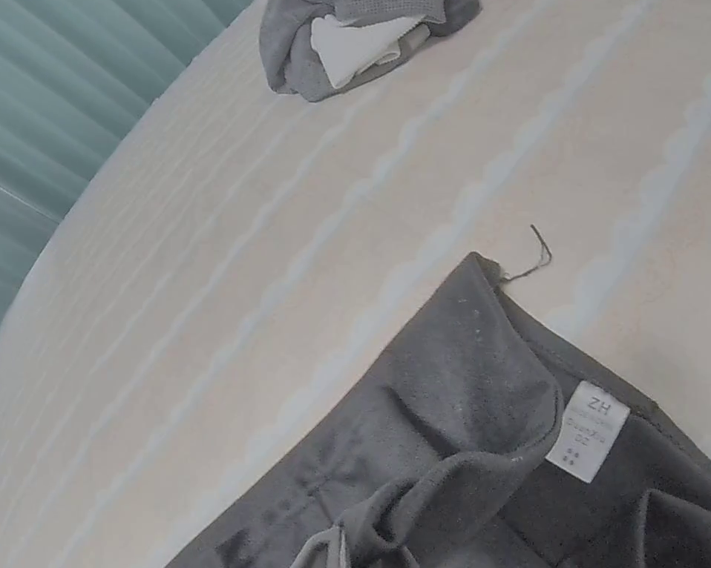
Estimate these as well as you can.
[INFO] true distance the point at 96,92 to the point at 315,239: 1432 millimeters
[INFO] true distance the point at 2,457 to the point at 440,377: 755 millimeters
[INFO] true distance the point at 132,466 to the point at 68,231: 907 millimeters
[INFO] depth of the point at 315,239: 253 millimeters
[INFO] further back: the point at 2,457 or the point at 132,466: the point at 2,457
[INFO] the point at 165,170 camera depth: 538 millimeters
